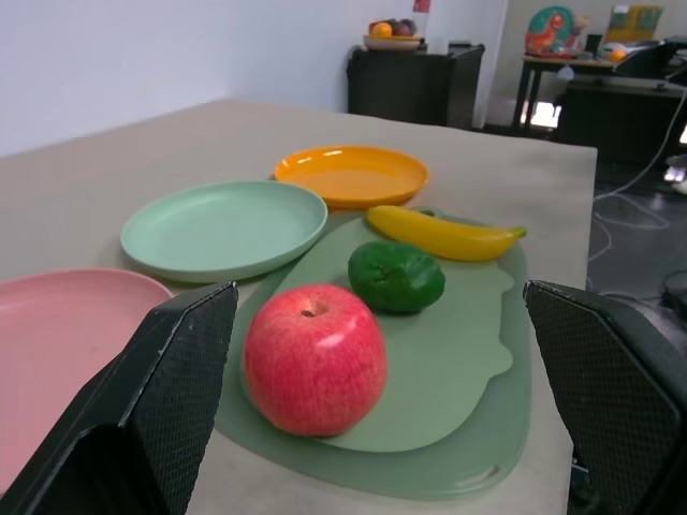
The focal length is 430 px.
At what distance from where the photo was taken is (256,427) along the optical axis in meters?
0.236

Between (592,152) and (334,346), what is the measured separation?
68.9 centimetres

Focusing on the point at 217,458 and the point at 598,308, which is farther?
the point at 217,458

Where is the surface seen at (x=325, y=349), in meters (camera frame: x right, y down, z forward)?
(-0.008, 0.042, 0.202)

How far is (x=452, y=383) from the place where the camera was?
0.865 feet

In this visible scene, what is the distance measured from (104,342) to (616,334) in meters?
0.305

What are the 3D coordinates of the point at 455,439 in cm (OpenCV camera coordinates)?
(6.1, 9.8, 23.3)

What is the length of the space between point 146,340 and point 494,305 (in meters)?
0.306

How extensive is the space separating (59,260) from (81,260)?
1.9 centimetres

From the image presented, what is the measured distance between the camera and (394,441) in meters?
0.229

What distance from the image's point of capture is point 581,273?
1.252 ft

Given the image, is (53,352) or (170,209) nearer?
(53,352)

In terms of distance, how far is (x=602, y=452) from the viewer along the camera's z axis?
0.072 metres

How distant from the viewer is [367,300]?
0.314 m

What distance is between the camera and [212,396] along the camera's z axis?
0.269 feet

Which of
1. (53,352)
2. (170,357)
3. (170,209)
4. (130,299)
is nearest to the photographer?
(170,357)

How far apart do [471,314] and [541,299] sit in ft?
0.774

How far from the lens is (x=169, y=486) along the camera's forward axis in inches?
2.54

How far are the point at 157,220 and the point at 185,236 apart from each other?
37 mm

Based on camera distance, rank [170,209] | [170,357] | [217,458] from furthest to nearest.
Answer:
[170,209], [217,458], [170,357]

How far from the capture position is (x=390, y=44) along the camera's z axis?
1.425m

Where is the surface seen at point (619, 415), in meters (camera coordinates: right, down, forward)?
(0.044, 0.025, 0.067)

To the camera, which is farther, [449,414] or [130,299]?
[130,299]
